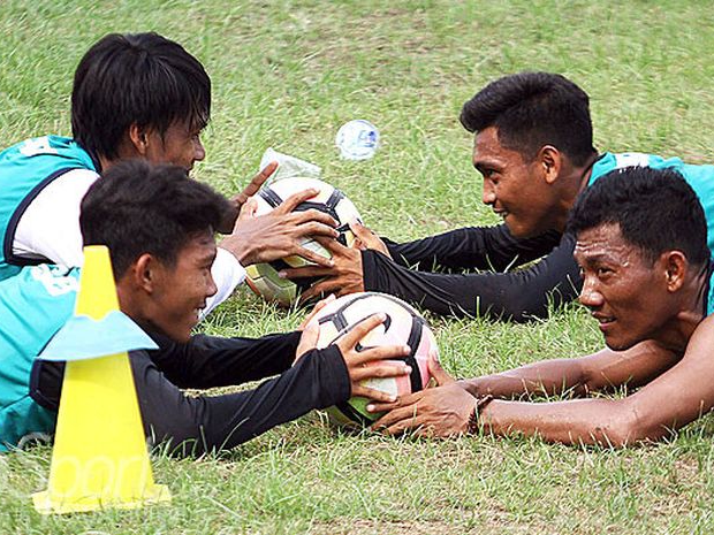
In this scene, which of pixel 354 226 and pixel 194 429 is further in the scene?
pixel 354 226

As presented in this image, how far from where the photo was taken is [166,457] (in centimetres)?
937

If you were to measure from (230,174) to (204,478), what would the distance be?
32.1 feet

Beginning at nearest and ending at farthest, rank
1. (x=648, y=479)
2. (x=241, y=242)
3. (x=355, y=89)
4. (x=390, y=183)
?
(x=648, y=479)
(x=241, y=242)
(x=390, y=183)
(x=355, y=89)

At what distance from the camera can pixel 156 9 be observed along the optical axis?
2446cm

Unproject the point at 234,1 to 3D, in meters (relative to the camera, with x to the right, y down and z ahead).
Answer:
(-1.14, -2.46, 24.96)

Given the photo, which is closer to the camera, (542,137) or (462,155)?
(542,137)

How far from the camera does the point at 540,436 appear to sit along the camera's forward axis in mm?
10169

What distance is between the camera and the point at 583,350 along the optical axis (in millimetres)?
12738

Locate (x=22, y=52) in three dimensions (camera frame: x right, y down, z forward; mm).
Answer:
(-2852, -1836, 22981)

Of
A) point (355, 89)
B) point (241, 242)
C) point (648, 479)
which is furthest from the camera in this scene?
point (355, 89)

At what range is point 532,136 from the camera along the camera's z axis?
46.0 ft

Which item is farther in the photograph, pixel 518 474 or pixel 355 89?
pixel 355 89

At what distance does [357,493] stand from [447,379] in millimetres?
1611

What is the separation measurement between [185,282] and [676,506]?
6.39 feet

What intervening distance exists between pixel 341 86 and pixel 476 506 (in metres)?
13.3

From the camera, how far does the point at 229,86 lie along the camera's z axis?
2200 centimetres

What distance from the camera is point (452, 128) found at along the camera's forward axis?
68.4 feet

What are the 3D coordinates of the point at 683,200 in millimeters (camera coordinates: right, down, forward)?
(1261, -258, 10401)

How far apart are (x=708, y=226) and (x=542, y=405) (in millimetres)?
2856

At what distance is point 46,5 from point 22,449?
50.0ft

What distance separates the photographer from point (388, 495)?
9164 millimetres

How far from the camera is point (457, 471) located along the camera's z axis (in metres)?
9.64
